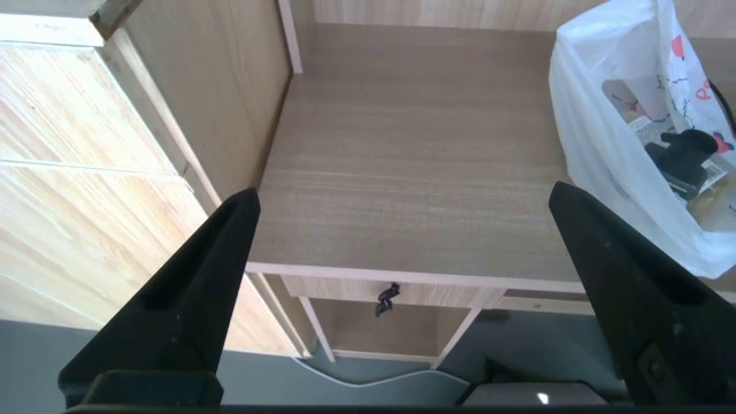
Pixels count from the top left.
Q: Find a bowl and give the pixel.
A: I can't see the bowl here.
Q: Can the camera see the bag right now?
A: yes
